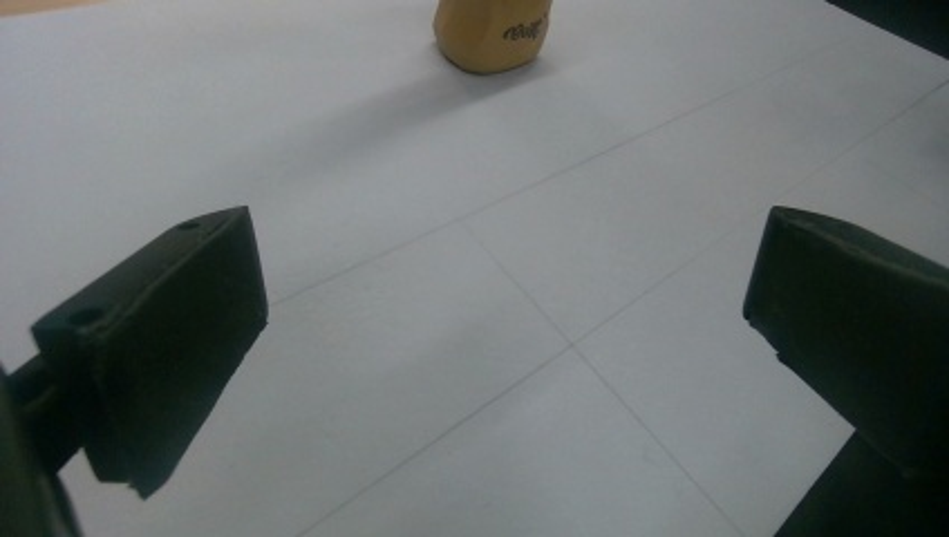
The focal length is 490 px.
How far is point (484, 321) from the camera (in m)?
0.232
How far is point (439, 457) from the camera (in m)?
0.190
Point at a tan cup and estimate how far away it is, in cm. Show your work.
Location: (493, 34)
Opposite edges: (435, 36), (545, 36)
Span in pixels = 545 - 435 = 110 px
Real span ~ 8.1 cm
Depth = focal length * real span / span in pixels = 490 * 8.1 / 110 = 36.1 cm
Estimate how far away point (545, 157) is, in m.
0.313
